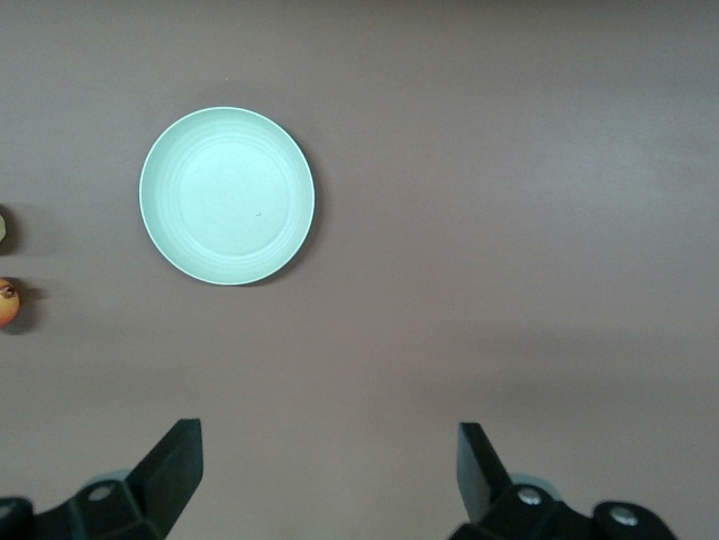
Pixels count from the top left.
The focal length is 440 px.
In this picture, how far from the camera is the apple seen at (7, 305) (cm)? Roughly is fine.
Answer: 56 cm
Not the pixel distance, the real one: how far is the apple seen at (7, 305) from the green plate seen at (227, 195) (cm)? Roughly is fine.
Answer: 32 cm
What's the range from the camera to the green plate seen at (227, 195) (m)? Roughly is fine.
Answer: 0.58 m
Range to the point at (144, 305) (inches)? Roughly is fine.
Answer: 24 in
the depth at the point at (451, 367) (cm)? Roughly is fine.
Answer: 60 cm
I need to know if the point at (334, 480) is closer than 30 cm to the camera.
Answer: no
